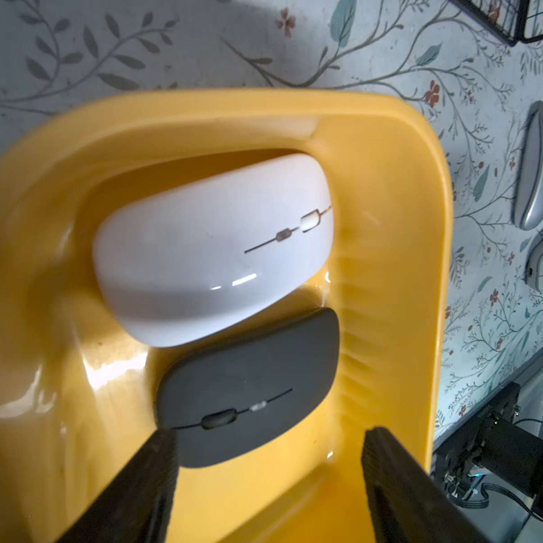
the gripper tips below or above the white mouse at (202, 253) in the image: Below
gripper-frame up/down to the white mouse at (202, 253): Up 4.3 cm
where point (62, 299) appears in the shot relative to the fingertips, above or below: Above
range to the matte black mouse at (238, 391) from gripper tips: 3.9 cm
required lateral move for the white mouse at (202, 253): Left
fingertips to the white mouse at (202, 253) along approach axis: 3.9 cm
